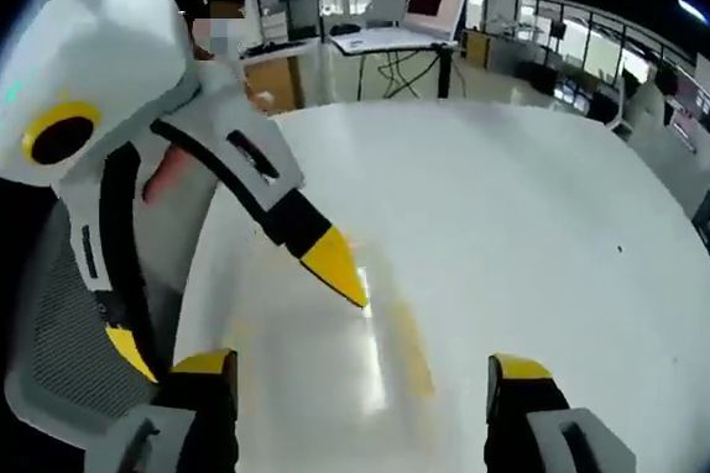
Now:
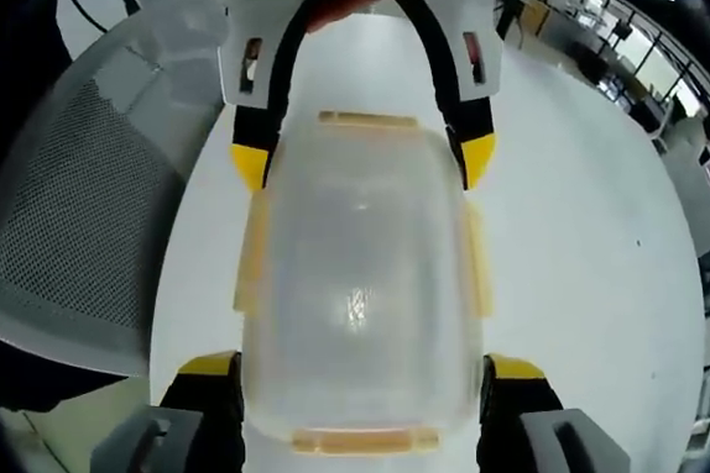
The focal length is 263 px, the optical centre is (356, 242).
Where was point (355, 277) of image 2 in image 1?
[332, 373]
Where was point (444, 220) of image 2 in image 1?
[404, 306]
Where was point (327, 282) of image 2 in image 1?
[308, 380]
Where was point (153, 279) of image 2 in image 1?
hidden
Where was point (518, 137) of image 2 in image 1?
[471, 197]
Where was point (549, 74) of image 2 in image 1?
[494, 111]
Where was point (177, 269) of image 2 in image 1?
hidden
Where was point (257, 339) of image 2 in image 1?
[258, 432]
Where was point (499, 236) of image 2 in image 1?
[462, 305]
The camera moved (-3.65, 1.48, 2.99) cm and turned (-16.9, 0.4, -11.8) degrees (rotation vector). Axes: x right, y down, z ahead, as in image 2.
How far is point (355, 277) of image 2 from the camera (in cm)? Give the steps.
Match in image 1: (332, 373)
Lens distortion: too large to triangulate
Depth by eye ~ 19.0 cm
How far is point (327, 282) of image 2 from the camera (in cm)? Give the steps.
Match in image 1: (308, 380)
Lens distortion: too large to triangulate
Depth by eye ~ 18.8 cm
